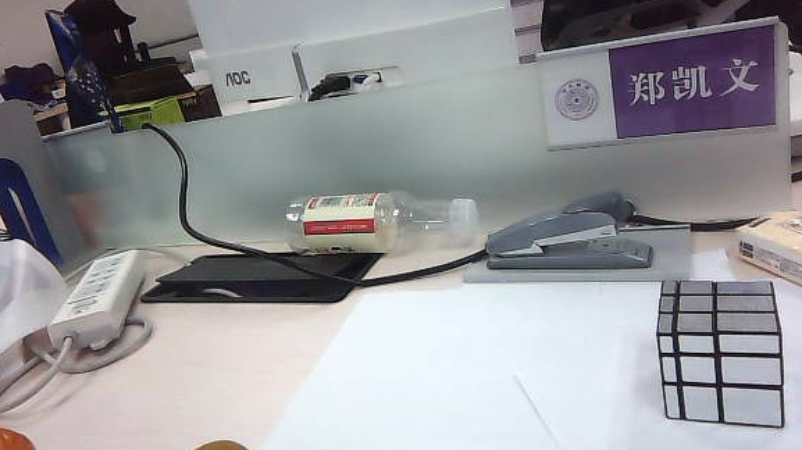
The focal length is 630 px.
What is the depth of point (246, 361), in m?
0.54
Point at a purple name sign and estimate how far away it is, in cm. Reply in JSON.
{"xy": [666, 84], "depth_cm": 53.0}
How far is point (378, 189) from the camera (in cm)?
70.3
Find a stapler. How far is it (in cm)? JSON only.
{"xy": [574, 238], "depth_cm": 53.3}
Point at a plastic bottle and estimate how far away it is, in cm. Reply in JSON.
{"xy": [374, 217], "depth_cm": 64.2}
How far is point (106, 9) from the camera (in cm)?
220.4
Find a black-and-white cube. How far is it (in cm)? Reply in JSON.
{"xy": [723, 352], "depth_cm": 32.9}
